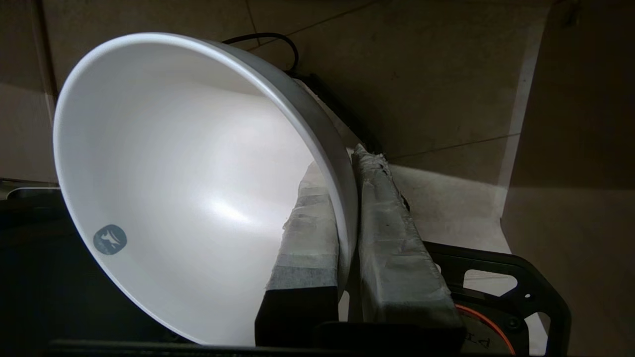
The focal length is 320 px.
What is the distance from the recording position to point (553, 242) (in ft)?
1.300

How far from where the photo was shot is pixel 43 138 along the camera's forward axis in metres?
1.043

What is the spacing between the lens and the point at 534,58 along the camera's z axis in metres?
0.598

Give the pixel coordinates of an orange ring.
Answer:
(493,324)

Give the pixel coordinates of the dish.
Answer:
[188, 174]

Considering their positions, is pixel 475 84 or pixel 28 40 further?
pixel 28 40

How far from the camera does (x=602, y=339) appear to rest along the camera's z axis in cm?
27.6

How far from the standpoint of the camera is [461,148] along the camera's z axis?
0.687m

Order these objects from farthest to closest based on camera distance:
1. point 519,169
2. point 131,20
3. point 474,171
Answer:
point 131,20, point 474,171, point 519,169

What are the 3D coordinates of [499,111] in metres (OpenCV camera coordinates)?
(0.362, -0.138, 0.642)

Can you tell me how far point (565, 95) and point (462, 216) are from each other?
37.1 cm

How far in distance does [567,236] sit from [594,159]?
0.093 metres

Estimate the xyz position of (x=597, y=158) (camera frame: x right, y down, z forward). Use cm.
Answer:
(28.2, -2.2, 32.2)

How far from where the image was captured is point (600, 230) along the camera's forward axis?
30.0 cm

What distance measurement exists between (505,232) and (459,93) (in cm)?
28.9

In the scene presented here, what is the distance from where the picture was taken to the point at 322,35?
70.1 centimetres

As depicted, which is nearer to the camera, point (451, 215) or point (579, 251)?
point (579, 251)

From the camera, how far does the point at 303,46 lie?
723 mm

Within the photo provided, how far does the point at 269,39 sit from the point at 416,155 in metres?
0.430
